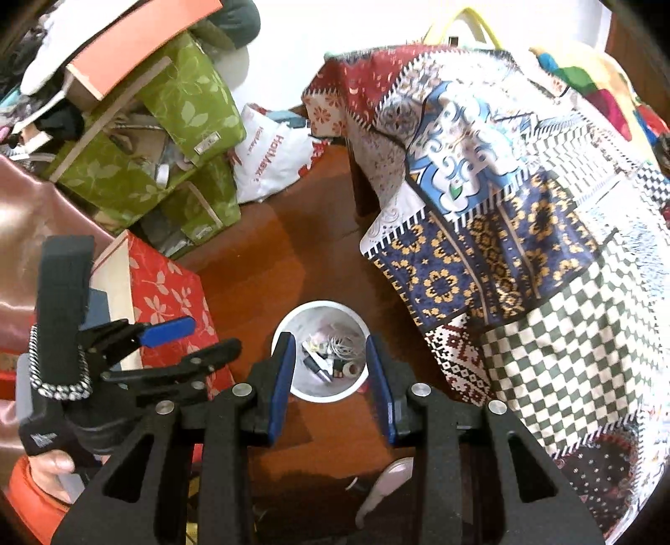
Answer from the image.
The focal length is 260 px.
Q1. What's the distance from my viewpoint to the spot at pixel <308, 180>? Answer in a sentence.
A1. The spot at pixel <308, 180> sits 827 mm from the camera.

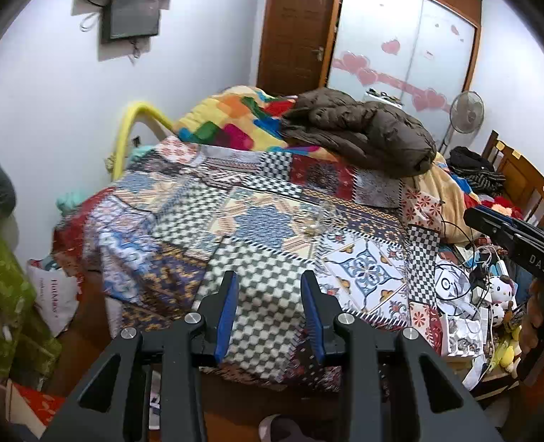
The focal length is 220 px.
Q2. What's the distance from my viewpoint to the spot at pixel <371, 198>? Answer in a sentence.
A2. The spot at pixel <371, 198> sits 609 mm from the camera.

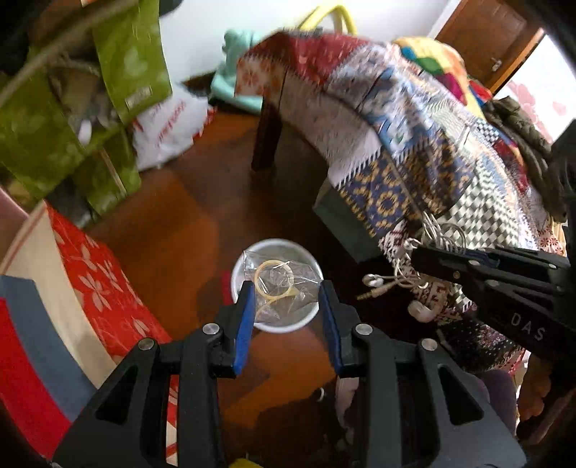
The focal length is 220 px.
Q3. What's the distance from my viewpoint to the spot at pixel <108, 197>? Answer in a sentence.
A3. The spot at pixel <108, 197> sits 498 mm from the camera.

